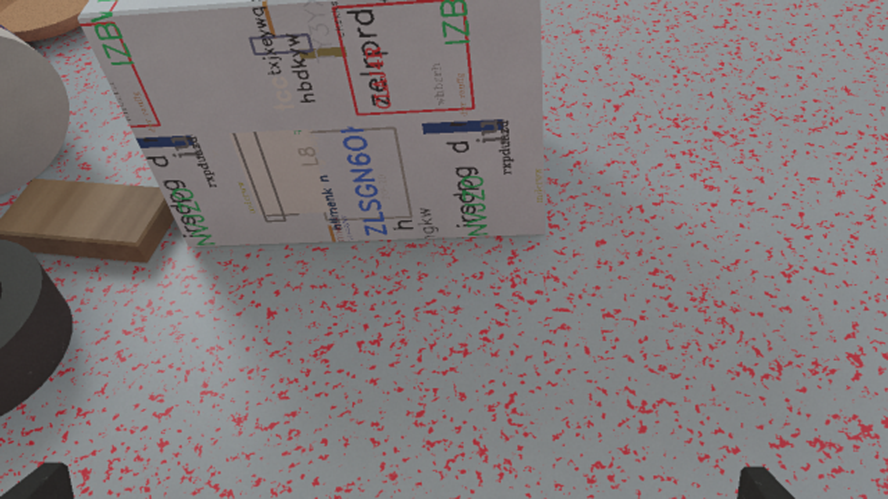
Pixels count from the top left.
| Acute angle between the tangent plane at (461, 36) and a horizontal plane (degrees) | 90 |
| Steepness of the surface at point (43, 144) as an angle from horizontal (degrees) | 90 |
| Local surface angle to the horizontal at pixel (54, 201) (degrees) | 0 |
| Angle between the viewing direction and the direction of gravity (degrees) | 44 |
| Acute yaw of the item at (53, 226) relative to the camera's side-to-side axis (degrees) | 12 |
